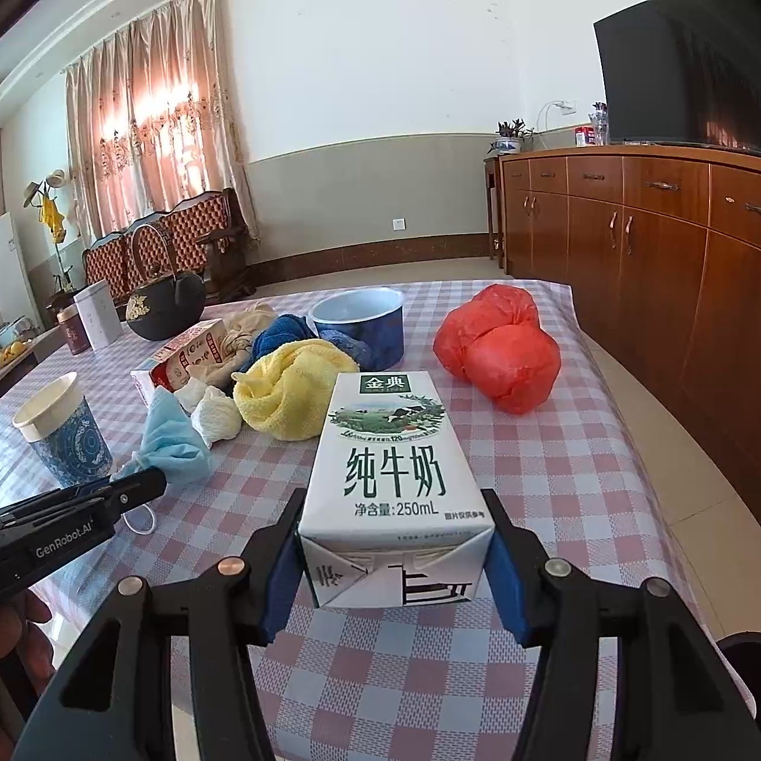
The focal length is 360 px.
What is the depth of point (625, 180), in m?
0.791
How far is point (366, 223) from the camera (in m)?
2.377
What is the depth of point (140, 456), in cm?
18.2
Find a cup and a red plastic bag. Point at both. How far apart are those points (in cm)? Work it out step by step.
Cup: at (376, 328), depth ~ 27.1 cm
Red plastic bag: at (490, 342), depth ~ 22.2 cm
Gap in the image plane ~ 7.7 cm
Depth gap = 27.1 - 22.2 = 4.9 cm
Straight-line distance = sqrt(gap in the image plane**2 + depth gap**2) = sqrt(7.7**2 + 4.9**2) = 9.1 cm
